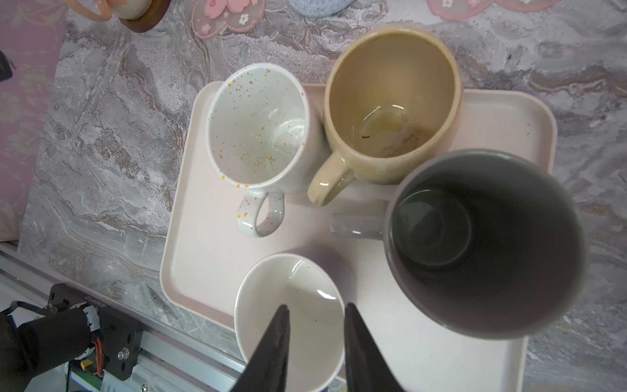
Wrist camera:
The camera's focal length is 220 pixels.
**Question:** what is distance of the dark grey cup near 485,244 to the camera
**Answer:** 172mm

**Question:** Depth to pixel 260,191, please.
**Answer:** 171mm

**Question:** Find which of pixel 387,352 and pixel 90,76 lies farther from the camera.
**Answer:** pixel 90,76

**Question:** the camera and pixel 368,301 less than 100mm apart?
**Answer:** no

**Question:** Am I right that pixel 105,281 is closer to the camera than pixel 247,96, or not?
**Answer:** no

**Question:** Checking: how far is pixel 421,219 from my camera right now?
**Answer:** 207mm

